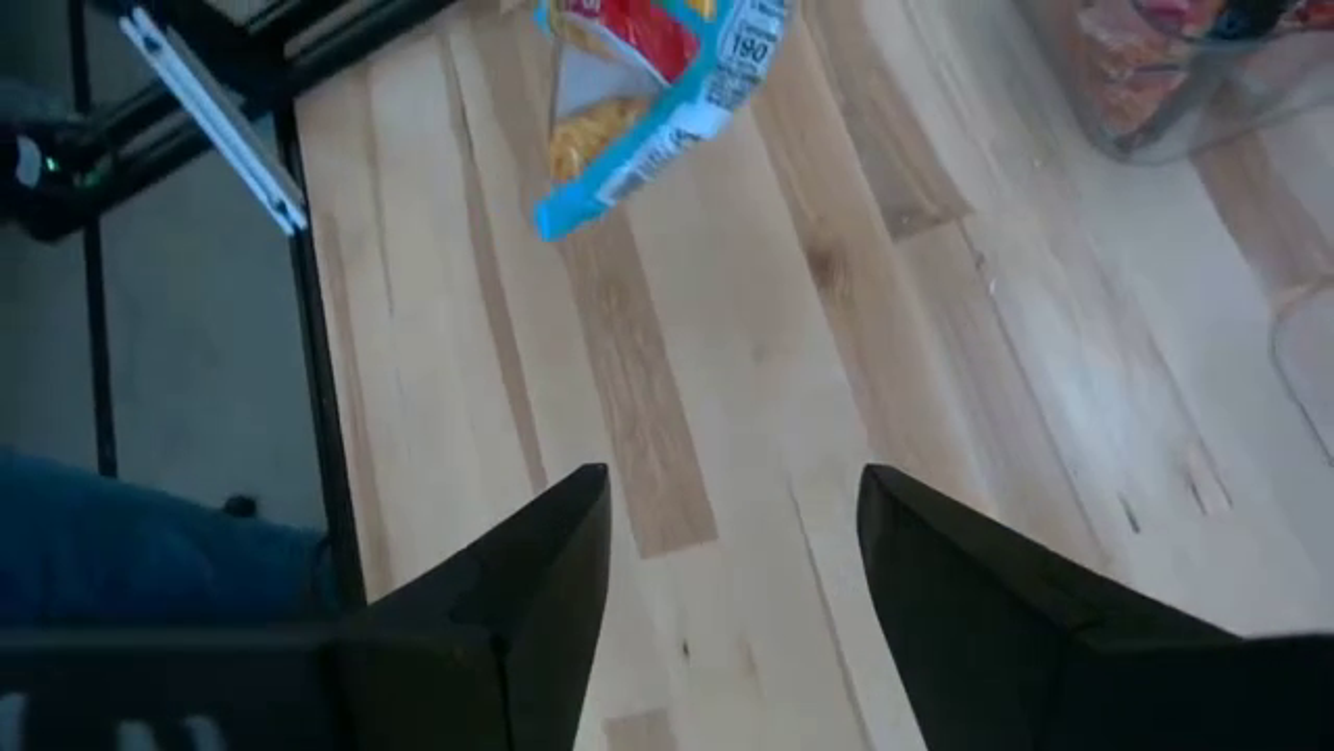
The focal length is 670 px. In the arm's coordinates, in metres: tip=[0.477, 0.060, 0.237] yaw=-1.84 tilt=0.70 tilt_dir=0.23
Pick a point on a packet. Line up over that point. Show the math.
Packet: at (649, 84)
Where the gripper would land: (879, 528)
Offset right in the picture: about -0.038 m
Offset up in the picture: about 0.122 m
Picture right, in the arm's axes = (cos(yaw), sin(yaw)) = (cos(-1.84), sin(-1.84)) = (-0.266, -0.964)
Picture up, in the arm's axes = (-sin(yaw), cos(yaw)) = (0.964, -0.266)
Move = offset right * picture right + offset up * picture up = -0.038 * (-0.266, -0.964) + 0.122 * (0.964, -0.266) = (0.128, 0.004) m
New position = tip + move = (0.477, 0.060) + (0.128, 0.004) = (0.605, 0.064) m
Length of the move = sqrt(0.128^2 + 0.004^2) = 0.128 m
Lined up before moving (within 0.02 m)? 0.128 >= 0.02, so no
